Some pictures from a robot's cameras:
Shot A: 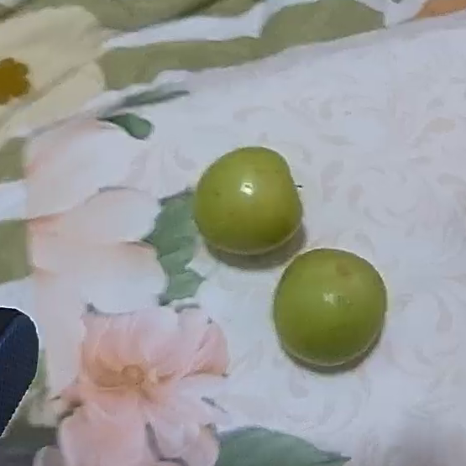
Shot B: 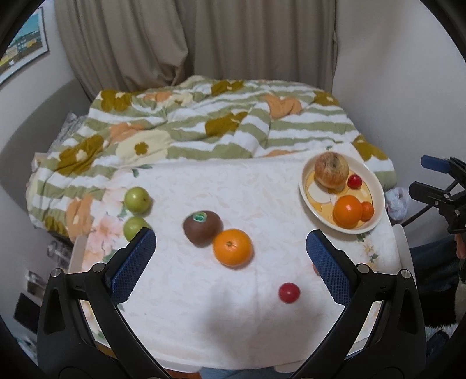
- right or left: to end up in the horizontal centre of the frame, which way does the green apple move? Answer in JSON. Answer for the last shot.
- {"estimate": "right"}
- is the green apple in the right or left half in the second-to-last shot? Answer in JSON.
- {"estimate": "right"}
